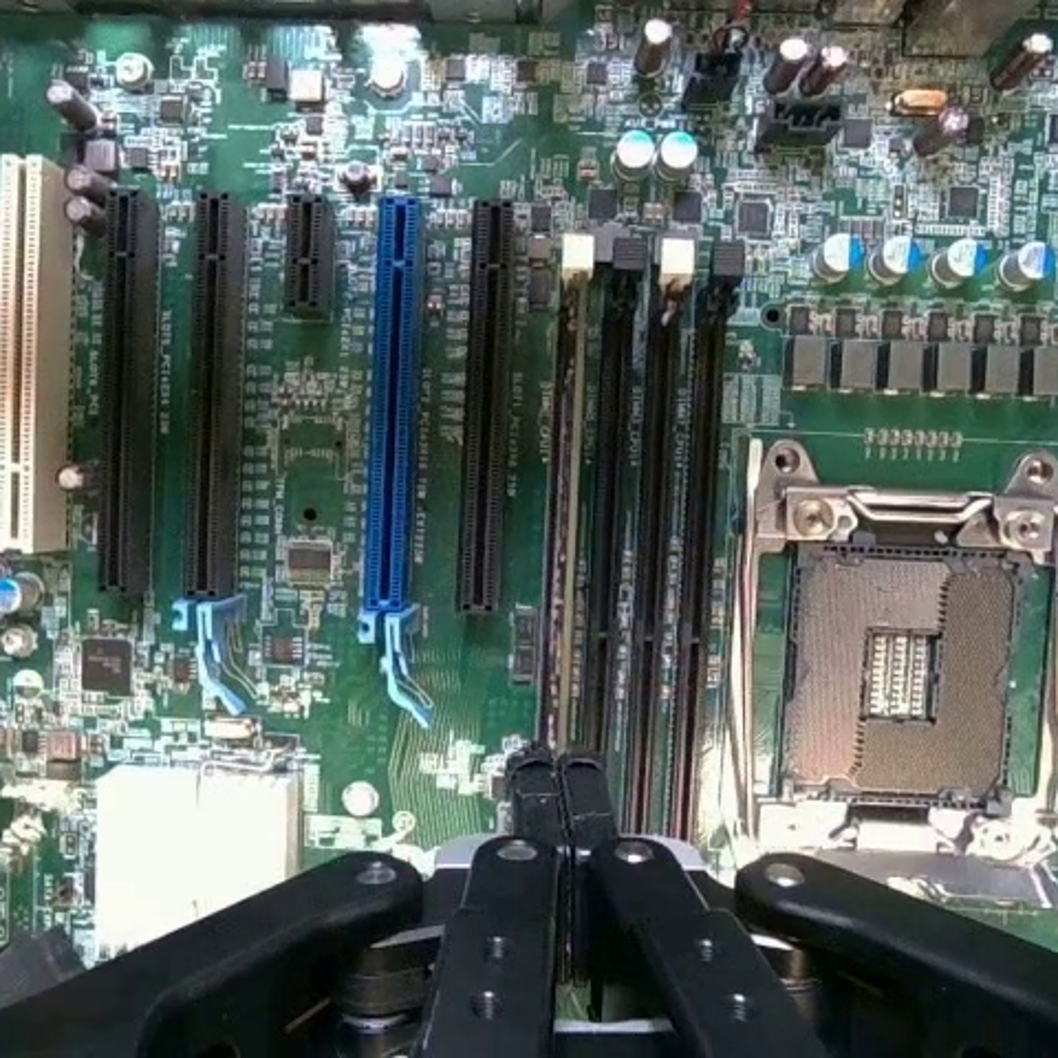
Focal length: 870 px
motherboard position in the image - column 314, row 477
empty CPU socket position in the image - column 909, row 662
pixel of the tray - not in this picture
